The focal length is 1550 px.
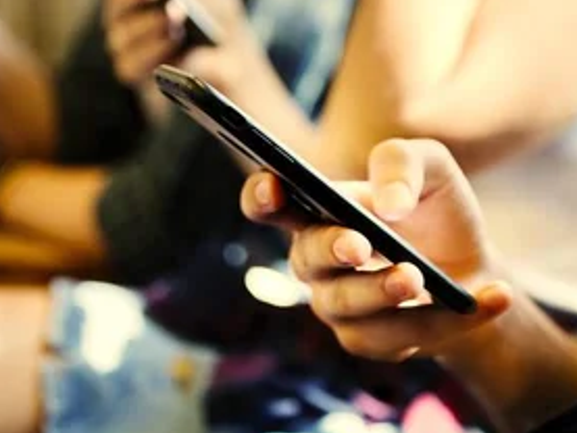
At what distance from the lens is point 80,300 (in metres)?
1.17

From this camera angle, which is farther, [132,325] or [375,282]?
[132,325]

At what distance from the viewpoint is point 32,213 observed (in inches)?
57.8

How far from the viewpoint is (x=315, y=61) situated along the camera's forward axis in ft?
4.07

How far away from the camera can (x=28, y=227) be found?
147cm

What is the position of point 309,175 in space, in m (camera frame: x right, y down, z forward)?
(0.01, -0.02, 0.68)

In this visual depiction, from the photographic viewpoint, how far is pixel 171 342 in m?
1.16

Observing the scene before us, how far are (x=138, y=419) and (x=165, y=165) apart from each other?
0.30 metres

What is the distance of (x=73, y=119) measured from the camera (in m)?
1.62

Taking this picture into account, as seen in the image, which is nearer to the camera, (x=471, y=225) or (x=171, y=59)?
(x=471, y=225)

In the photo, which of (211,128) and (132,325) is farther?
(132,325)

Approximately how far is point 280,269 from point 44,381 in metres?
0.21

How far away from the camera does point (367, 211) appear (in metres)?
0.73

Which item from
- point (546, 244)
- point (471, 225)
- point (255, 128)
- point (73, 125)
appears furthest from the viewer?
point (73, 125)

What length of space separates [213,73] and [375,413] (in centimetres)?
27

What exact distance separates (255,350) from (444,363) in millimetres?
258

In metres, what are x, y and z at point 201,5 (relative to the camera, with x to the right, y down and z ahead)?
(-0.06, -0.16, 1.14)

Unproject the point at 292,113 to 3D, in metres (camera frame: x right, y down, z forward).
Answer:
(0.00, -0.08, 1.13)

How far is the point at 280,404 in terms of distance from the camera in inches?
42.3

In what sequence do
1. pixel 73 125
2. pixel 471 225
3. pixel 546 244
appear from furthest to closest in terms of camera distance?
pixel 73 125 → pixel 546 244 → pixel 471 225

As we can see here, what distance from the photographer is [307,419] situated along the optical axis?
107 centimetres

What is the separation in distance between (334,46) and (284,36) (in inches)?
1.6

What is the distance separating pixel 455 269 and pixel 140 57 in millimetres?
386
